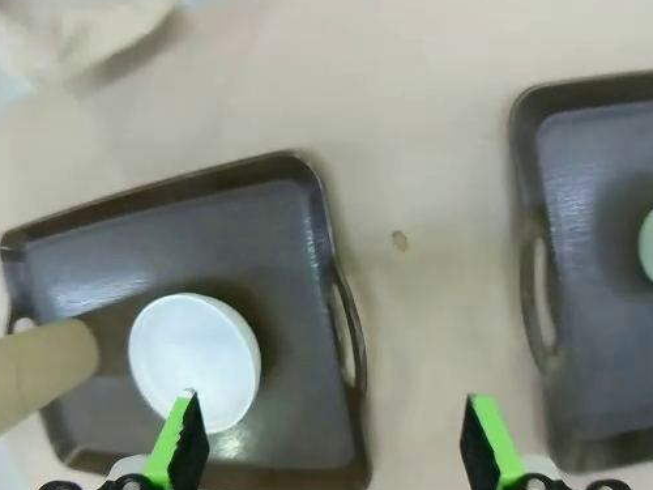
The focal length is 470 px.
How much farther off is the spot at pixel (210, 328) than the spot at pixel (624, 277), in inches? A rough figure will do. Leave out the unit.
3
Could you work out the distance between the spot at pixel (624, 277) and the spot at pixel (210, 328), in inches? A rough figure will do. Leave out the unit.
13
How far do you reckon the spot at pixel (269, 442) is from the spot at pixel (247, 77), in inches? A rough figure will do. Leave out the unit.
12
